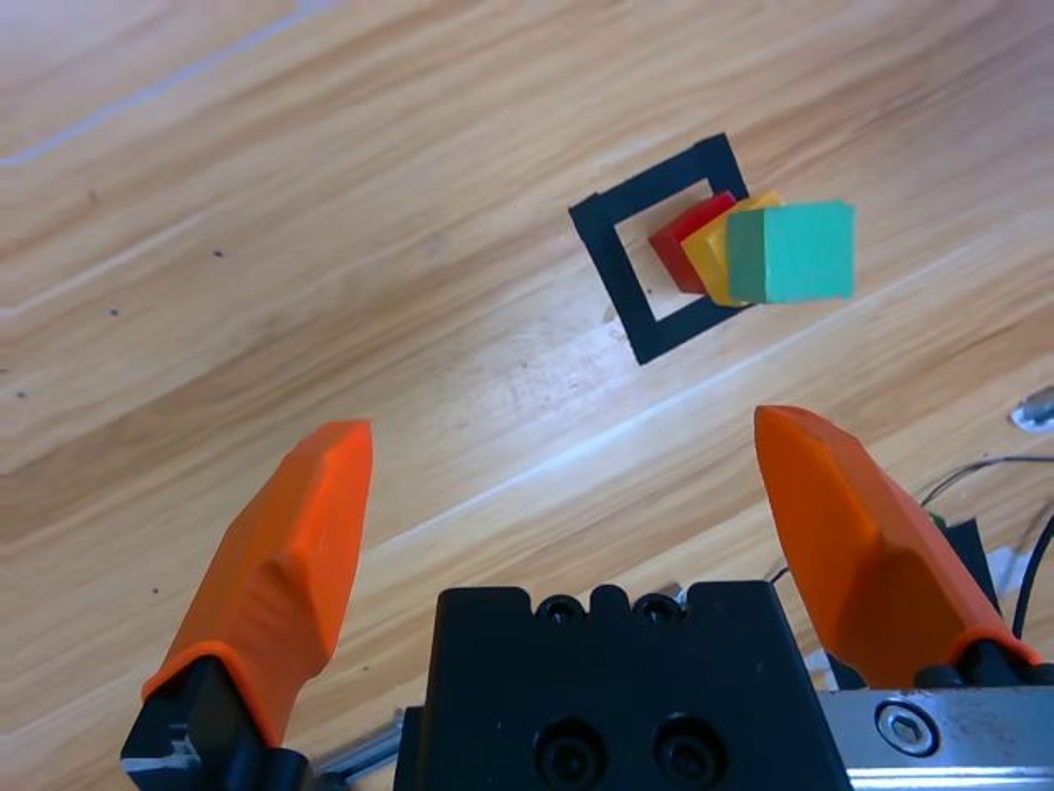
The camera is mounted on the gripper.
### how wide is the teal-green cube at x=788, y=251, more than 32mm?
yep

